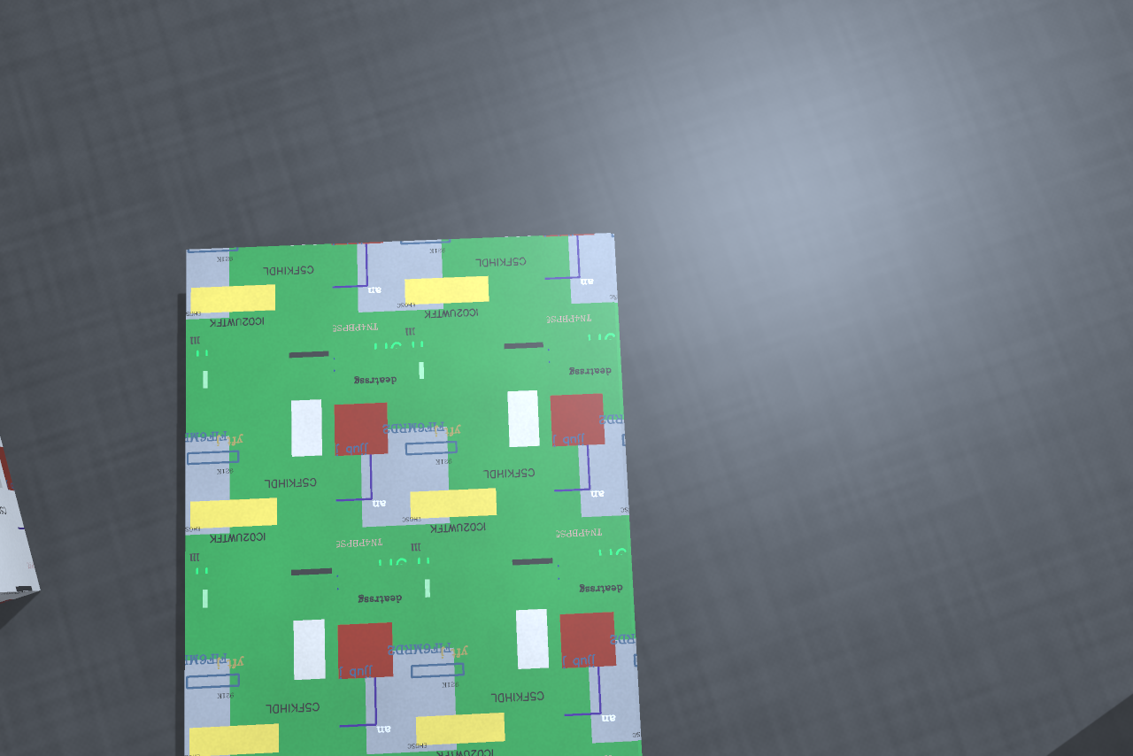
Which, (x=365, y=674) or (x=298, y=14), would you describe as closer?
(x=365, y=674)

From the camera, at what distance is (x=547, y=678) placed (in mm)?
320

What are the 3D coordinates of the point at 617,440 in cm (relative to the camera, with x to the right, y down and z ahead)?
(1.4, 1.7, 33.1)

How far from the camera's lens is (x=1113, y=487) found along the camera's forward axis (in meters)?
0.354

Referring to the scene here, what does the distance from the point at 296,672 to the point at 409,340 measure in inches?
3.69

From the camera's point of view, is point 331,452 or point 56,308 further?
point 56,308

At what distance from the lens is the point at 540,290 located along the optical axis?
0.337m

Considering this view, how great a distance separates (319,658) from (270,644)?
14 mm

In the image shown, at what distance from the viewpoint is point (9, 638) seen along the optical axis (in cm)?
34.1

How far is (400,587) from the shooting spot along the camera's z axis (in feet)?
1.060

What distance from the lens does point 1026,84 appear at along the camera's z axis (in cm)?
37.3

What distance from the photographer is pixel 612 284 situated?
0.337 metres

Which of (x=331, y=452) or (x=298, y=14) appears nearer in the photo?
(x=331, y=452)

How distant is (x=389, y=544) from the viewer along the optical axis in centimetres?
32.5

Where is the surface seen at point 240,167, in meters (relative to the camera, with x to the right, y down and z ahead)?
(-0.099, -0.064, 0.364)

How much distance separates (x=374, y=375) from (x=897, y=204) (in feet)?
0.543

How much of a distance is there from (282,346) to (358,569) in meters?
0.065

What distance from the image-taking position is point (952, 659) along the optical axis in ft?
1.133

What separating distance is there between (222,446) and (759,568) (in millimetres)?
155

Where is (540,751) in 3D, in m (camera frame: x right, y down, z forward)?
(-0.007, 0.098, 0.317)

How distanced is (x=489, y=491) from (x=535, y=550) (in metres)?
0.020
